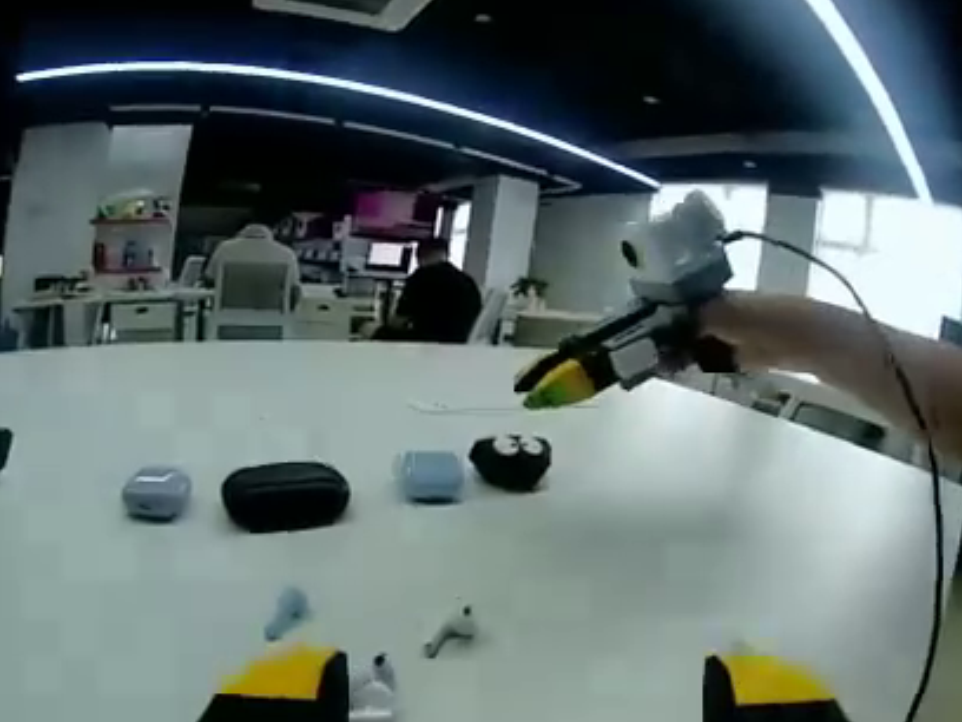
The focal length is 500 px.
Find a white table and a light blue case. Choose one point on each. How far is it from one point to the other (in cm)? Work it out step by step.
White table: at (703, 532), depth ≈ 38.2 cm
Light blue case: at (430, 475), depth ≈ 36.9 cm
Offset across the image ≈ 22.3 cm
Depth offset = 38.2 - 36.9 = 1.3 cm
Distance = sqrt(offset across the image^2 + depth offset^2) = sqrt(22.3^2 + 1.3^2) = 22.3 cm
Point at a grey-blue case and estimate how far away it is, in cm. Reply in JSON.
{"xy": [156, 494], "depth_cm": 25.9}
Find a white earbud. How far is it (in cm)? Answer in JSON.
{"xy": [451, 633], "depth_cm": 22.6}
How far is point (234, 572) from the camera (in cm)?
23.8
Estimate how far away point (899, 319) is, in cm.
356.4
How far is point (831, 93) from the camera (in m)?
2.482
